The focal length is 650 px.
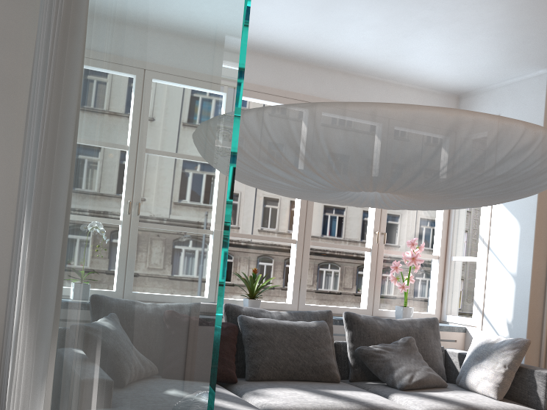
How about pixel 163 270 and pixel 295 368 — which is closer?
pixel 163 270

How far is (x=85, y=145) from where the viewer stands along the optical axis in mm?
2023

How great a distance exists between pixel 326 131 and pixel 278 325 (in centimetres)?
238

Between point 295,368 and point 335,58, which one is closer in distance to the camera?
point 295,368

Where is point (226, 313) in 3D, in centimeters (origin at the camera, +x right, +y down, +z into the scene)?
(-31, 71, 423)

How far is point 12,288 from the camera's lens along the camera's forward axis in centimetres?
283

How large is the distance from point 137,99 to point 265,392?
260 centimetres

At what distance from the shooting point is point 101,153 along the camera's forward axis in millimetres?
1730

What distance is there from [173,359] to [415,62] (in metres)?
4.49

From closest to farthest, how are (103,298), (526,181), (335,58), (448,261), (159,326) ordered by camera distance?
(159,326) → (103,298) → (526,181) → (335,58) → (448,261)

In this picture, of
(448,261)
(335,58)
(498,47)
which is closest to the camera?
(498,47)

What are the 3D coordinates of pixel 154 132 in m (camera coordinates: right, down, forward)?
(-0.22, -0.13, 1.20)

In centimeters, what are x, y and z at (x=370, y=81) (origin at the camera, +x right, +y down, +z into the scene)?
(79, -101, 547)

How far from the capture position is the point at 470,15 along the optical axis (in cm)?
413

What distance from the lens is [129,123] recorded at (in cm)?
142

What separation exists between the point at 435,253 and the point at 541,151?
1246 inches

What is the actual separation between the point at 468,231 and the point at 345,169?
57232 millimetres

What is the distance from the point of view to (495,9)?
13.2 ft

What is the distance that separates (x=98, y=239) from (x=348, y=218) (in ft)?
174

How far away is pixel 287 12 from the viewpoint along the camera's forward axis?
14.1 feet

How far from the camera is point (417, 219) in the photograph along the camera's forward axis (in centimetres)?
5372

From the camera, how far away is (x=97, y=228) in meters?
1.66

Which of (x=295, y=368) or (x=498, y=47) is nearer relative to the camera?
(x=295, y=368)
